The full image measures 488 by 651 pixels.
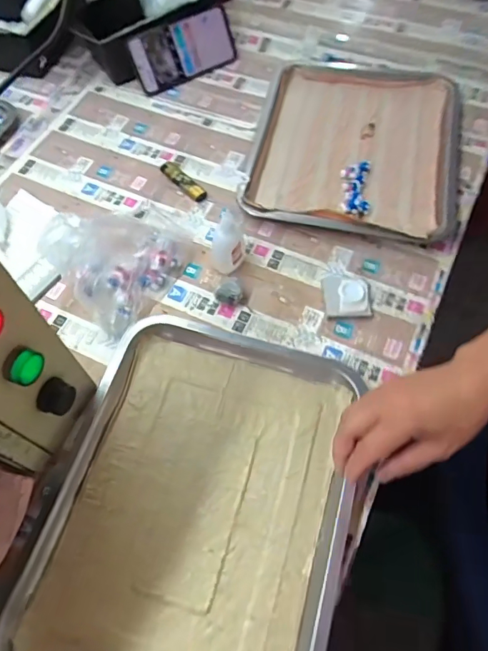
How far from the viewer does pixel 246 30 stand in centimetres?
66.1

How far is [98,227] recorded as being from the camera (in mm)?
481

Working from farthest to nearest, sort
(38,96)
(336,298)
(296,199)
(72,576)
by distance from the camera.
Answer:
(38,96)
(296,199)
(336,298)
(72,576)

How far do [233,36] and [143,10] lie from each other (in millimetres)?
130

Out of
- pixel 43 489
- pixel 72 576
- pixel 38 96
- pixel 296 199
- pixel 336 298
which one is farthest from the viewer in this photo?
pixel 38 96

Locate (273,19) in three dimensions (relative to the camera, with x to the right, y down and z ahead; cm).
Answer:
(4.0, -42.8, 65.6)

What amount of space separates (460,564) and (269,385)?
43.5cm

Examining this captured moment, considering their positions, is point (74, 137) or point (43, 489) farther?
point (74, 137)

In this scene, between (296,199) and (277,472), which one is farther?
(296,199)

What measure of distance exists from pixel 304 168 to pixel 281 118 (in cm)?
8.7

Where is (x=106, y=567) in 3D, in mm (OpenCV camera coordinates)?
(-122, 214, 395)

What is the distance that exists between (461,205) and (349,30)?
29.2 centimetres

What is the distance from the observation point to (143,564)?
0.40 meters

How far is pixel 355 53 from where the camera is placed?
644 millimetres

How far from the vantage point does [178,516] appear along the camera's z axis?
41.7 centimetres

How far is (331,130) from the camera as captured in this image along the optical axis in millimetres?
632

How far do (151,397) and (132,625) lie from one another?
20.1cm

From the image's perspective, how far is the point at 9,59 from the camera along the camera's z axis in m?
0.66

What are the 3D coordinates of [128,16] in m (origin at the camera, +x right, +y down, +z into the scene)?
(-0.162, -0.433, 0.645)

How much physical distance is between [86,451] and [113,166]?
38.0 cm

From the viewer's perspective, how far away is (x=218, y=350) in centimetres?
48.8

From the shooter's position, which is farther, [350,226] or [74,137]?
[74,137]

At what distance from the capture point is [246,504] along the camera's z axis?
42.2 centimetres
